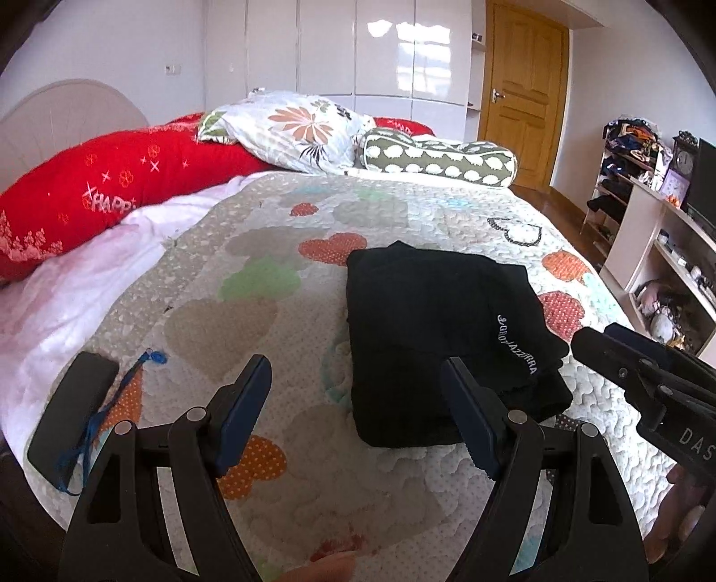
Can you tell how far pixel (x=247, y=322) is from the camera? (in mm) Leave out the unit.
258
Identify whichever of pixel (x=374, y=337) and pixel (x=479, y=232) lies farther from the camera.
pixel (x=479, y=232)
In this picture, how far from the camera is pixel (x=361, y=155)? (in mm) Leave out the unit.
644
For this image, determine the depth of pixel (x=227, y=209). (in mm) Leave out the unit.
459
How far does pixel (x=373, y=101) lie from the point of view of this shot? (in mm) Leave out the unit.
1714
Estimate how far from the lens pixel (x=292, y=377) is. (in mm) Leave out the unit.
212
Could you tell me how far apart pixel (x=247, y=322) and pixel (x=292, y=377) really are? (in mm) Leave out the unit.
82
